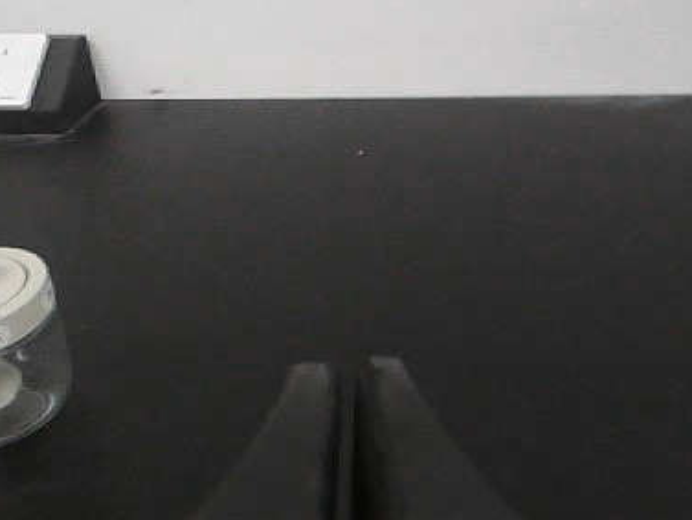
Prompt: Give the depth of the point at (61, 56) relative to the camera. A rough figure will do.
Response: 34 in

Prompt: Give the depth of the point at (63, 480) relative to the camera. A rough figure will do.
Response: 18 in

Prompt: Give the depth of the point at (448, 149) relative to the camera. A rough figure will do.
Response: 30 in

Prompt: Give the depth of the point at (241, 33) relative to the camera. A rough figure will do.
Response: 34 in

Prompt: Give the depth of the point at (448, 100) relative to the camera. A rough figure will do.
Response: 33 in

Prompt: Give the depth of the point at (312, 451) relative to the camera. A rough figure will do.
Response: 4 in

